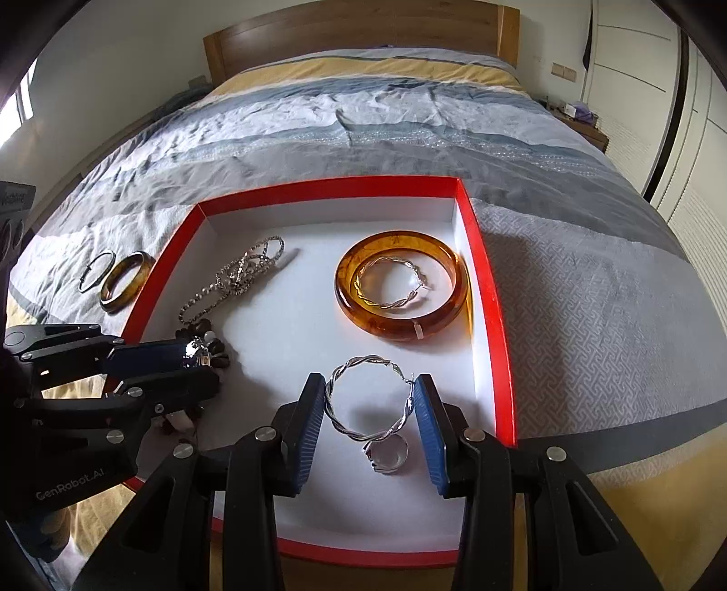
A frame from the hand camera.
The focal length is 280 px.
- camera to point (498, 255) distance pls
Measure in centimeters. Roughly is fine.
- 17cm
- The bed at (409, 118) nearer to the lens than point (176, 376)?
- No
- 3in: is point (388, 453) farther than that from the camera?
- Yes
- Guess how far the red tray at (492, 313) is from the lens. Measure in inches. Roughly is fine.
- 5in
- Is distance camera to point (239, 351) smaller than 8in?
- Yes
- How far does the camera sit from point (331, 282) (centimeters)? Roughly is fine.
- 17cm
